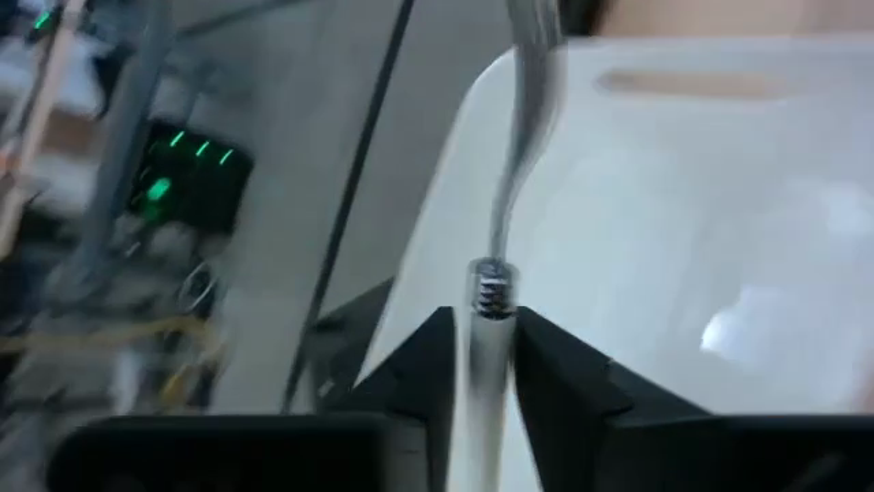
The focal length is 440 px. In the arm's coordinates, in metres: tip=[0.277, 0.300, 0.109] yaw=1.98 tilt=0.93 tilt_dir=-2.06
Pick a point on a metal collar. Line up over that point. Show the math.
Metal collar: at (492, 287)
Going straight down, the gripper lands at: (629, 357)
Gap right in the image: about 0.014 m, after correcting for the viewing angle (in raw pixels, the point is left of the landing spot)
Gap up in the image: about 0.005 m
Image right, in the arm's axes = (cos(yaw), sin(yaw)) = (cos(1.98), sin(1.98)) = (-0.398, 0.917)
Image up, in the arm's axes = (-sin(yaw), cos(yaw)) = (-0.917, -0.398)
Move = gap right * image right + gap up * image up = 0.014 * (-0.398, 0.917) + 0.005 * (-0.917, -0.398) = (-0.010, 0.011) m
Target = tip + move = (0.277, 0.300) + (-0.010, 0.011) = (0.267, 0.311) m
Distance to move = sqrt((-0.010)^2 + 0.011^2) = 0.015 m
Lined up to begin with (within 0.02 m)? 0.015 < 0.02, so yes
